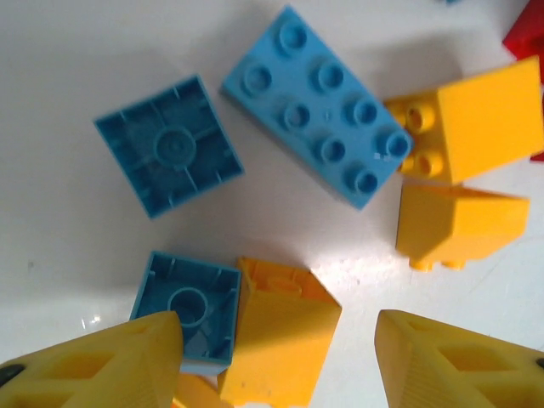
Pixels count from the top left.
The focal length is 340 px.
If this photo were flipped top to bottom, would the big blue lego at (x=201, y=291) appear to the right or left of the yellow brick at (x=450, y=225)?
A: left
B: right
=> A
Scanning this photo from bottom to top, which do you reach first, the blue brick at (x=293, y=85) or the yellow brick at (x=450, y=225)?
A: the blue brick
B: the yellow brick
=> B
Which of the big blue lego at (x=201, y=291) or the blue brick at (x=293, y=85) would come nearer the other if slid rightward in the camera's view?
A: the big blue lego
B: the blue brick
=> A
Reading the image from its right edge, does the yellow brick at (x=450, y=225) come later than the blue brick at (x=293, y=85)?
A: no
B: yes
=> A
